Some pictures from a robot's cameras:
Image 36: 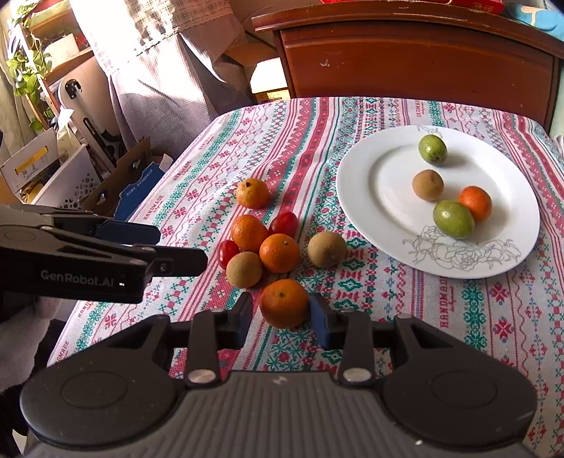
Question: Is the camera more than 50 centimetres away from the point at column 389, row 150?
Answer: No.

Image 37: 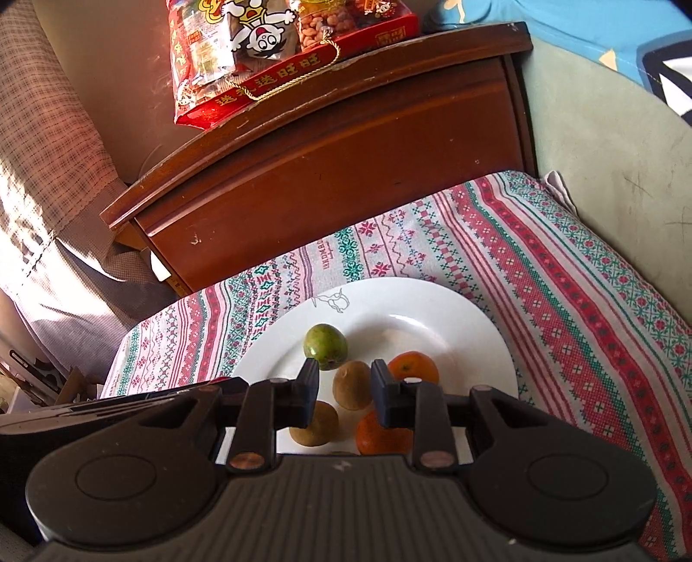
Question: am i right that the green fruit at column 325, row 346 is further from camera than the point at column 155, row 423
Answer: Yes.

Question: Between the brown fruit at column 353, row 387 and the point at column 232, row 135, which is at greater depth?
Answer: The point at column 232, row 135.

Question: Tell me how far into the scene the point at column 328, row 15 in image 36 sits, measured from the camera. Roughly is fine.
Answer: About 26 centimetres.

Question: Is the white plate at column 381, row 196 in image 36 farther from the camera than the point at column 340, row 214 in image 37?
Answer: No.

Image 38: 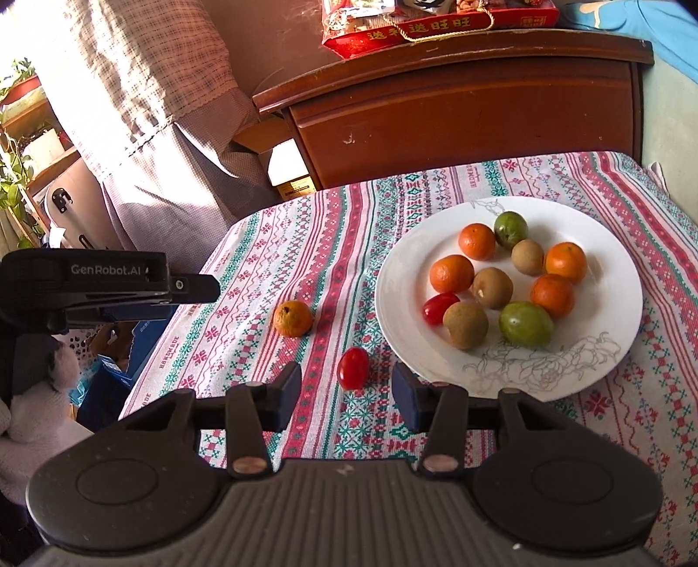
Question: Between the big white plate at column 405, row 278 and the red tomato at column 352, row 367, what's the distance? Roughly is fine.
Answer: About 9 centimetres.

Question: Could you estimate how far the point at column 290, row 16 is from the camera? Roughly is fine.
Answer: About 56 centimetres.

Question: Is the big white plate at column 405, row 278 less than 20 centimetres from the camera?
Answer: No.

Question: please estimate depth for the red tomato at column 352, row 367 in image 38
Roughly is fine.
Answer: About 20 centimetres.

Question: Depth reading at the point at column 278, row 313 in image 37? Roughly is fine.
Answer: About 29 centimetres.

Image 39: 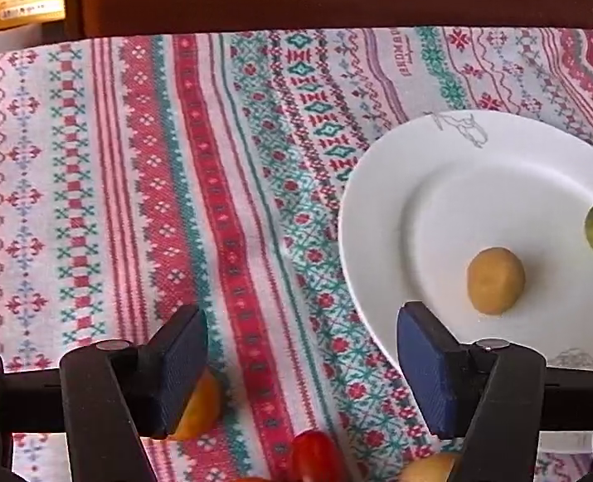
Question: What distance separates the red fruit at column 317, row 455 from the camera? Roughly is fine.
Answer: About 22 centimetres.

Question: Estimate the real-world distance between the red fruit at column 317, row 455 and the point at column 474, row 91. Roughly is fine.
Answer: About 26 centimetres.

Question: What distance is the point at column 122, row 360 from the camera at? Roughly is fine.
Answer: About 10 centimetres.

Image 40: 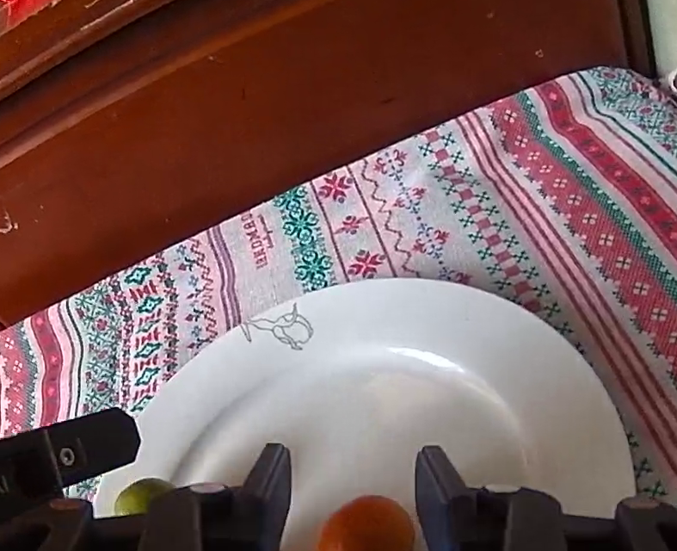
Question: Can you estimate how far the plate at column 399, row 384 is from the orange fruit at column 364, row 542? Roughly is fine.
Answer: About 8 centimetres.

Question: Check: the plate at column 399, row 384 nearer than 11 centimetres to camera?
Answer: No.

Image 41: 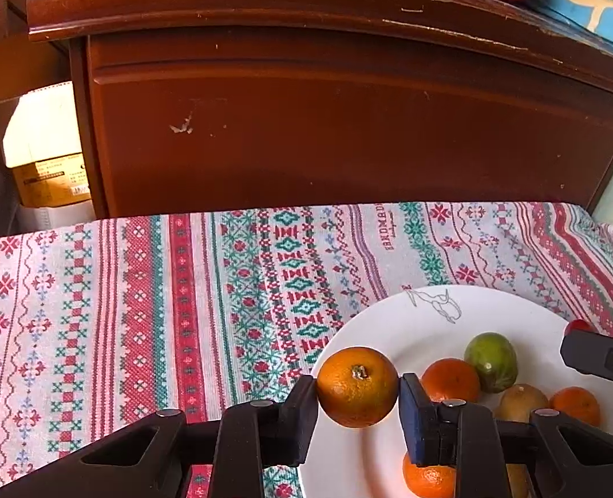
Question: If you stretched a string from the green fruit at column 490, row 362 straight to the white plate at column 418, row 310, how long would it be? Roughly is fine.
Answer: About 6 centimetres.

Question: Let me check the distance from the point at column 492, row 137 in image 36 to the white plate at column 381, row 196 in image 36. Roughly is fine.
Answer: About 21 centimetres.

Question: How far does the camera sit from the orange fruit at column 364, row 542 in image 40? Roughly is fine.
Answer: About 18 centimetres.

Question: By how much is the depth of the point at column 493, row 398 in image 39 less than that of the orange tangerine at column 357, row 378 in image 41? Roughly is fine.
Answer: 5 centimetres.

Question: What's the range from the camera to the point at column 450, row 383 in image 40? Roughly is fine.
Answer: About 23 centimetres.

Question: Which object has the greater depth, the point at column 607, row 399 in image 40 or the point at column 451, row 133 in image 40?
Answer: The point at column 451, row 133 in image 40.

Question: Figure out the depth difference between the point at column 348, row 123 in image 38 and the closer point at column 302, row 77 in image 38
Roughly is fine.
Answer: About 5 centimetres.

